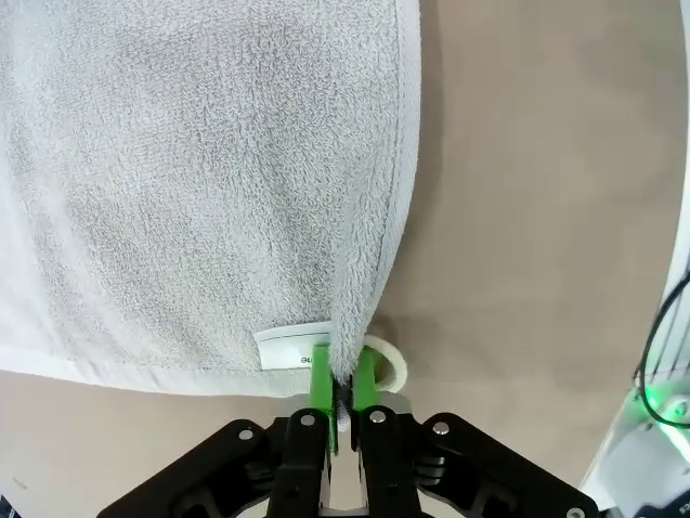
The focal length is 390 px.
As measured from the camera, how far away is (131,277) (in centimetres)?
14.5

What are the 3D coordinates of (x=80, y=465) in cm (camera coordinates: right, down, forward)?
(-19.7, 15.2, 21.6)

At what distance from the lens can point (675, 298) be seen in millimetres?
276

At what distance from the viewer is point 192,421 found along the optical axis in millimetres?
179

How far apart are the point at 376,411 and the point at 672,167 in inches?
5.83

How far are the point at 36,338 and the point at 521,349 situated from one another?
24.8cm

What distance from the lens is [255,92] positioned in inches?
4.58

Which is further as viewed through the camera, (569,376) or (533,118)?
(569,376)

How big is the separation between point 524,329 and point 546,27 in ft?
0.38

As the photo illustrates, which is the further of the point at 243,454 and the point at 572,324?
the point at 572,324

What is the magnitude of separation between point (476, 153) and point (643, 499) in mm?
407

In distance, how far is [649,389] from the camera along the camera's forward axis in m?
0.31

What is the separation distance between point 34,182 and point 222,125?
96 millimetres

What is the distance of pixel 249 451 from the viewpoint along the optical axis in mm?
92

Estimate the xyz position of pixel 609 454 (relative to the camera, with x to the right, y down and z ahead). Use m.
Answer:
(0.302, 0.221, 0.336)

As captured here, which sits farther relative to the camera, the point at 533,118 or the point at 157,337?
the point at 157,337

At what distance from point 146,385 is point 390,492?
0.467ft

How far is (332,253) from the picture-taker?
137mm

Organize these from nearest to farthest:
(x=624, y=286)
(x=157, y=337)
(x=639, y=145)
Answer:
(x=639, y=145), (x=624, y=286), (x=157, y=337)

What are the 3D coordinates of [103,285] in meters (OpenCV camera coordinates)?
(-0.104, 0.011, 0.148)

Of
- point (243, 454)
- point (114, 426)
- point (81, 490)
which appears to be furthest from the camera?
point (81, 490)

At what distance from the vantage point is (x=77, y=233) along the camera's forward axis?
0.14 meters

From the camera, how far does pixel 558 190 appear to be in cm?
12.6
